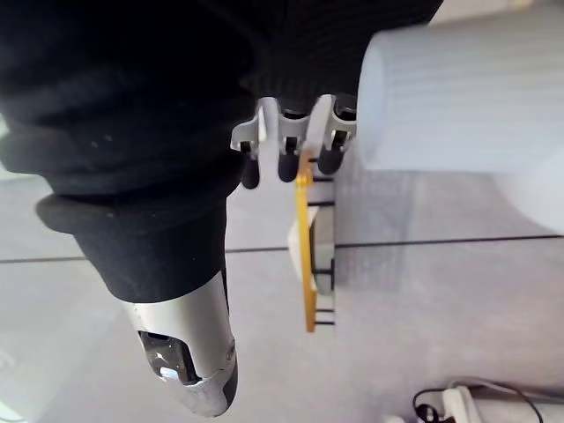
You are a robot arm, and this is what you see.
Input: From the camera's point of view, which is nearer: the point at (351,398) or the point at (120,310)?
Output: point at (120,310)
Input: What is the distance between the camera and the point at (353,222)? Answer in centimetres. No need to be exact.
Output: 48
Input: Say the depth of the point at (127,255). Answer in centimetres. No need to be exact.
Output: 6
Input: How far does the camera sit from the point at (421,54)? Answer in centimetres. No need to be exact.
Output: 7
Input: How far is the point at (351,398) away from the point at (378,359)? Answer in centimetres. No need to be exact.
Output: 19
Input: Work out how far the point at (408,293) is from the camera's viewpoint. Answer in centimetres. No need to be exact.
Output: 54
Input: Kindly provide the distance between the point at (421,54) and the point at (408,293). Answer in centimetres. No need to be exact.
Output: 56
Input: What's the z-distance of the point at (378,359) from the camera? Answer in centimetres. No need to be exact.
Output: 65
